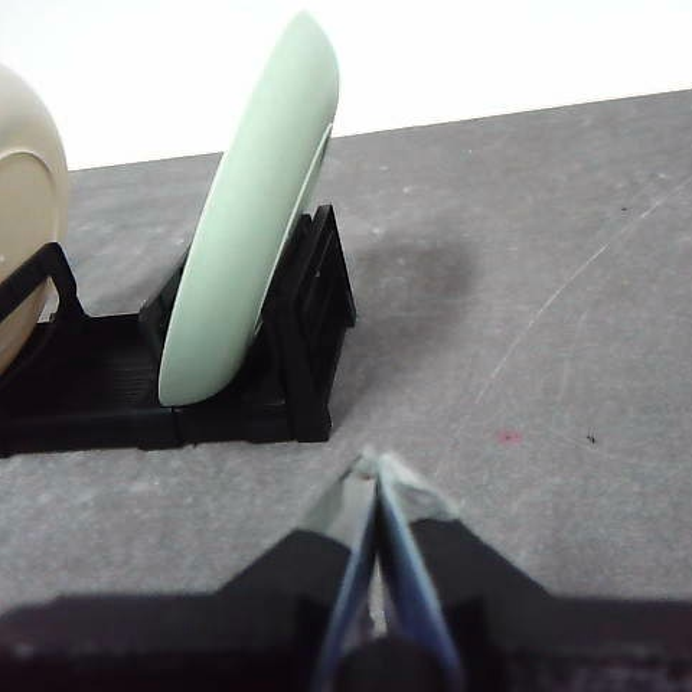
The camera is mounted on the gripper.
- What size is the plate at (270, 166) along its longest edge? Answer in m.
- 0.172 m
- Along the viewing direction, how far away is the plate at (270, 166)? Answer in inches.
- 9.4 in
